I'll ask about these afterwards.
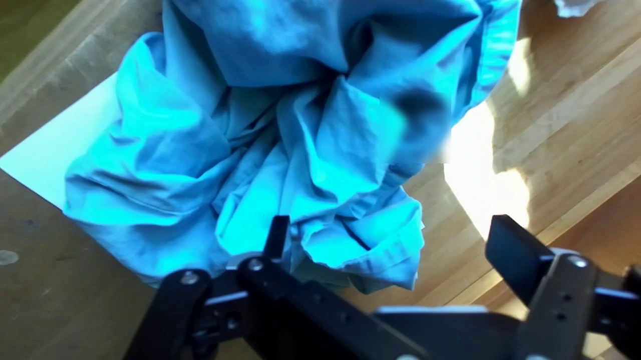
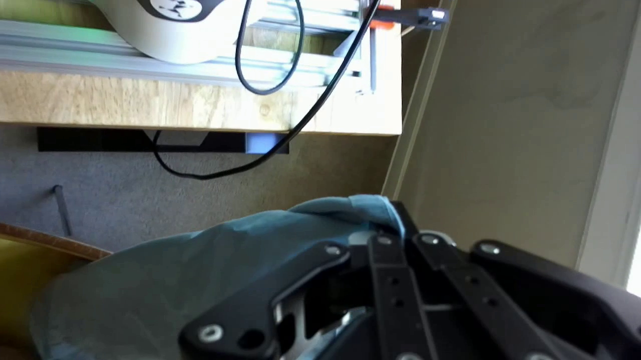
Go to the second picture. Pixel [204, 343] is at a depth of 82mm.
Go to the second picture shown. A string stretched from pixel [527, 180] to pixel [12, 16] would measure 923mm.
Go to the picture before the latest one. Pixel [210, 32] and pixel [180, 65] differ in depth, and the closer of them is pixel [210, 32].
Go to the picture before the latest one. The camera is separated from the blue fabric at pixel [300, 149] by 207mm.
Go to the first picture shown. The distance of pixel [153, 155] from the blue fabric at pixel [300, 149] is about 77mm.
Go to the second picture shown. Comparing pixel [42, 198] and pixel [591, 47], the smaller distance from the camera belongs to pixel [591, 47].
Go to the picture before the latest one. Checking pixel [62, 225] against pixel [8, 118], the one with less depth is pixel [8, 118].
